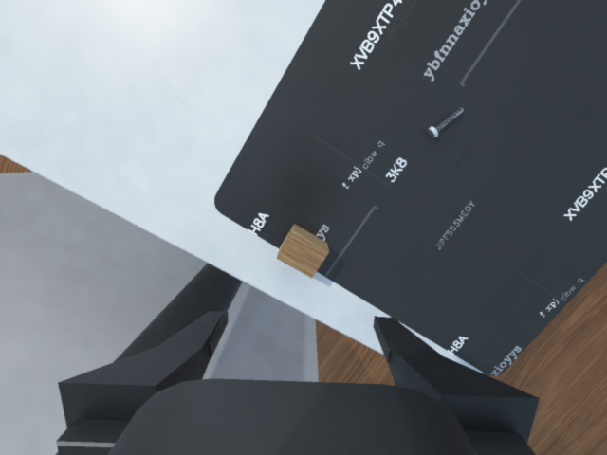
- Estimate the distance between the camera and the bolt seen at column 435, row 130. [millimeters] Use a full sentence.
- The camera is 238 millimetres from the bolt seen at column 435, row 130.
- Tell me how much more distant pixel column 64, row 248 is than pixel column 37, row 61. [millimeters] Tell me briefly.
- It's 399 millimetres deeper.
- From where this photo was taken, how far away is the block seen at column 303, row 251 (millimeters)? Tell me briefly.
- Around 245 millimetres.
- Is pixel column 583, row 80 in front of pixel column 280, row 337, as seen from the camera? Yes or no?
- Yes
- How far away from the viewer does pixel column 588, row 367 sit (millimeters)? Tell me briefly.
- 1272 millimetres or so.
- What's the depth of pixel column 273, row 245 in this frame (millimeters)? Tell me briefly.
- It's about 273 millimetres away.
